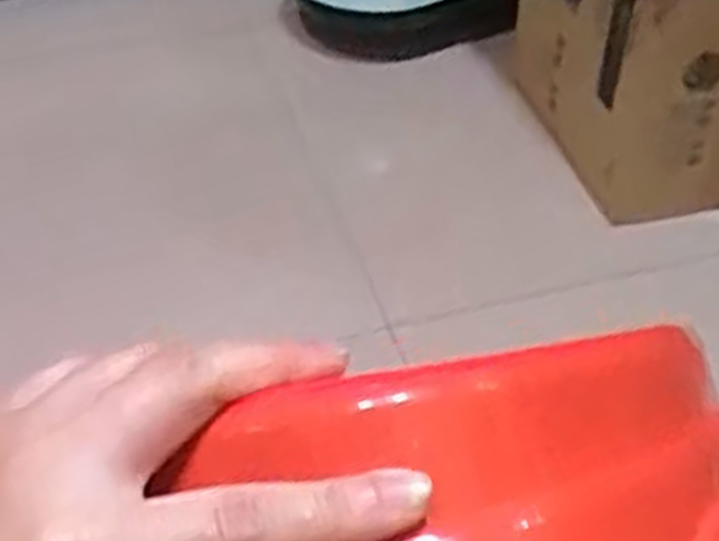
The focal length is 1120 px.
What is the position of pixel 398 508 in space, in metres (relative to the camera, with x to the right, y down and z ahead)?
(0.009, 0.052, 0.249)

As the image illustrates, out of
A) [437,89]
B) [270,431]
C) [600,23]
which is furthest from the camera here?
[437,89]

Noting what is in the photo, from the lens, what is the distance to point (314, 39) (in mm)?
1429

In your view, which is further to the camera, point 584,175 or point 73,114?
point 73,114

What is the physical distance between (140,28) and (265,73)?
17.1 cm

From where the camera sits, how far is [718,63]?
1.045 meters

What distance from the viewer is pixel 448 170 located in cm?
147.4

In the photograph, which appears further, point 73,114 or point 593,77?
point 73,114

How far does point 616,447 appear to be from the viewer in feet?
0.970

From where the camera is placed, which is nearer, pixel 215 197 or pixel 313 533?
pixel 313 533

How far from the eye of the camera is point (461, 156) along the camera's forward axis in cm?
146.2

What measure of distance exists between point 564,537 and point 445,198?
4.040 ft

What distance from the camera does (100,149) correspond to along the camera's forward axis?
1.501 meters

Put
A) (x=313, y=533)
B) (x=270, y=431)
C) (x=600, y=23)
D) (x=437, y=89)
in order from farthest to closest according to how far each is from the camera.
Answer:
(x=437, y=89)
(x=600, y=23)
(x=270, y=431)
(x=313, y=533)

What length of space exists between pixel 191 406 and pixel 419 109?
3.974 ft

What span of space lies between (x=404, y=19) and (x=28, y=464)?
1173 millimetres

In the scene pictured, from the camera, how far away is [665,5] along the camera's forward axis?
990 millimetres

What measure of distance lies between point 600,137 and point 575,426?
0.901m

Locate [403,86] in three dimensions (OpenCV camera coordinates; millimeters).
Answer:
(56, -238, 1441)

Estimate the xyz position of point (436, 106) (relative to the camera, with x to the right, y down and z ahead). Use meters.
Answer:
(0.099, -0.211, 1.443)

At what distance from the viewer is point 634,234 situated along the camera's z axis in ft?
3.867

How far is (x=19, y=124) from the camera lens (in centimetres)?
146.8

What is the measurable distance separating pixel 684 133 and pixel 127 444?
3.066 ft
